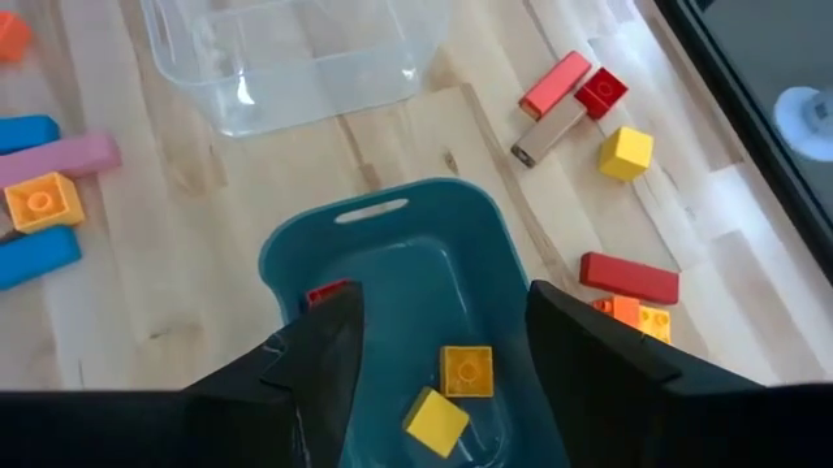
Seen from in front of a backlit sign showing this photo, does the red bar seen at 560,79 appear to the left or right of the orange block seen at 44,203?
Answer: right
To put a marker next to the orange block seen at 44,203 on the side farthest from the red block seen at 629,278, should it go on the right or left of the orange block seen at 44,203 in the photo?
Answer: left
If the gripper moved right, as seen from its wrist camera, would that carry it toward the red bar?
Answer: yes
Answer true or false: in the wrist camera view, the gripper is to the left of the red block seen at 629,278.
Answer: true
